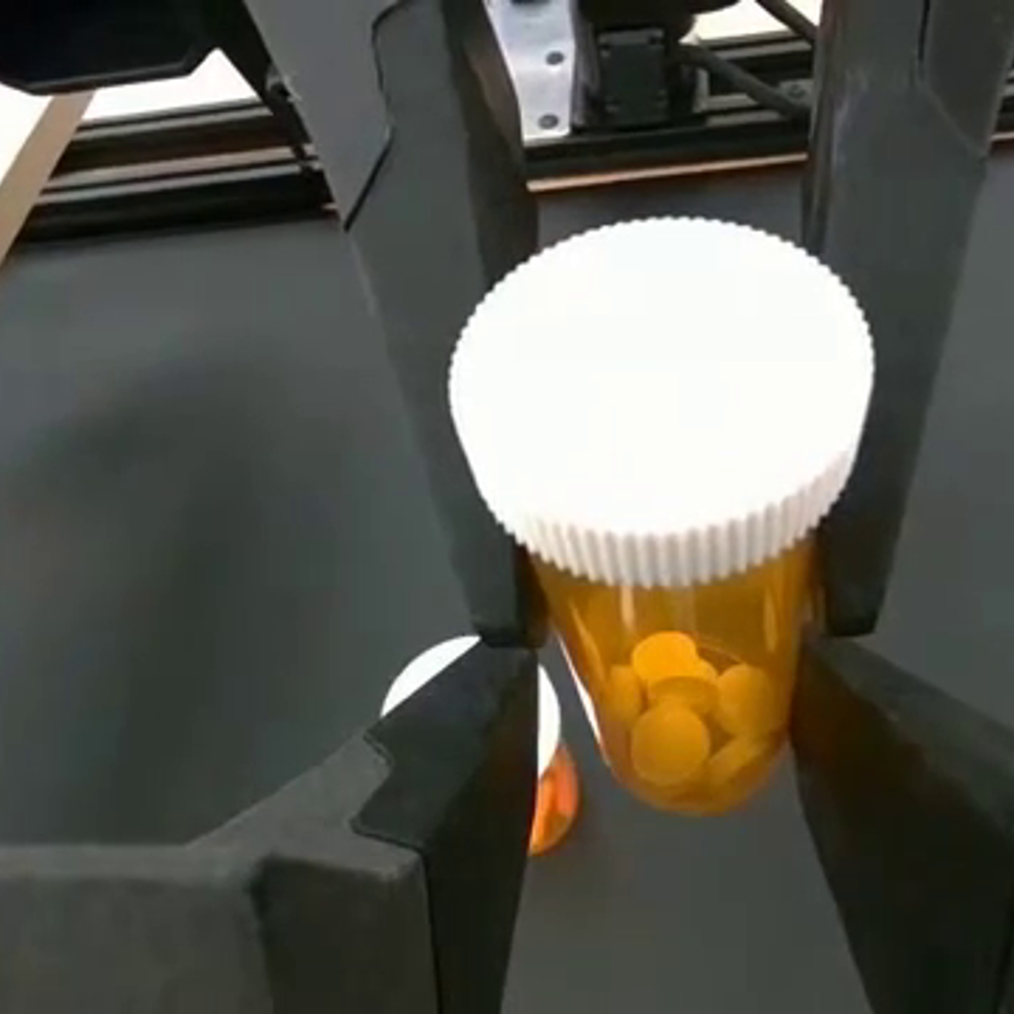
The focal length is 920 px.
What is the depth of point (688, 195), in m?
0.42
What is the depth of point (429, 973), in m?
0.06
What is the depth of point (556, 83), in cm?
45.0
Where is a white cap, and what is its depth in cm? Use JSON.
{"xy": [663, 356], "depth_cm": 5.9}
